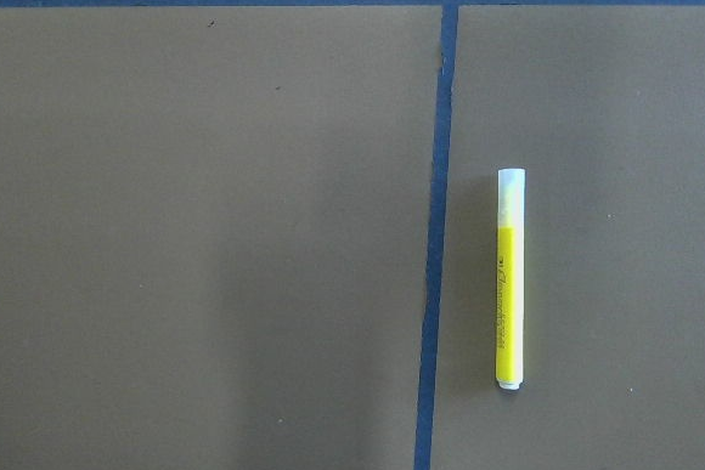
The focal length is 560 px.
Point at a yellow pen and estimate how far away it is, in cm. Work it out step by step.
Pixel: (512, 180)
Opposite edges: (509, 389), (511, 169)
Size in the image = sqrt((511 - 509)^2 + (389 - 169)^2) = 220 px
Real size: about 13.2 cm
Depth = focal length * real size / size in the image = 560 * 13.2 / 220 = 33.6 cm
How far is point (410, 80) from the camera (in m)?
0.361
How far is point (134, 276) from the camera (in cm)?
38.4
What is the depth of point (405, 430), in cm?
35.6
